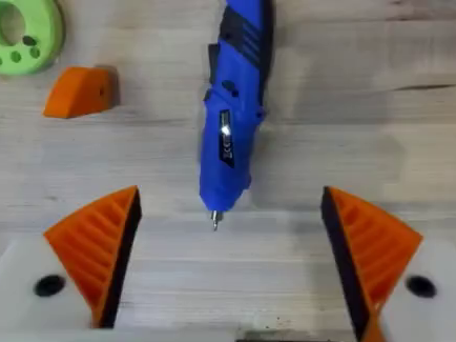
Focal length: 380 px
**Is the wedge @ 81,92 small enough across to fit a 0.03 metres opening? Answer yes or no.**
No.

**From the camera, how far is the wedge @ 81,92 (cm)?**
31.0 centimetres.

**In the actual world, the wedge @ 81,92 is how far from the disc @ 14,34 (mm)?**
122 millimetres.

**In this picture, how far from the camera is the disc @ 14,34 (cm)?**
36.5 centimetres.

